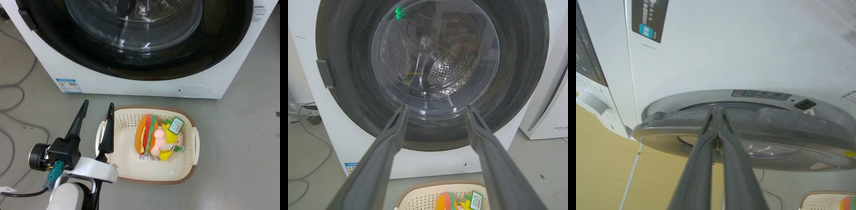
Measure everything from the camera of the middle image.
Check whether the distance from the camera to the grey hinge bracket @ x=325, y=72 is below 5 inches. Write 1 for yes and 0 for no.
0

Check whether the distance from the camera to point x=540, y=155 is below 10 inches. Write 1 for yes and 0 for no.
0

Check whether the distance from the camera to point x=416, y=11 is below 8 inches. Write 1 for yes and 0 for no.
0

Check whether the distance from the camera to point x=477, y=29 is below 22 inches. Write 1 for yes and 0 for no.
1

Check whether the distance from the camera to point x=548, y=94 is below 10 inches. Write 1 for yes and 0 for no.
0

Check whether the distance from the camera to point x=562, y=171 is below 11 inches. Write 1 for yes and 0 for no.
0

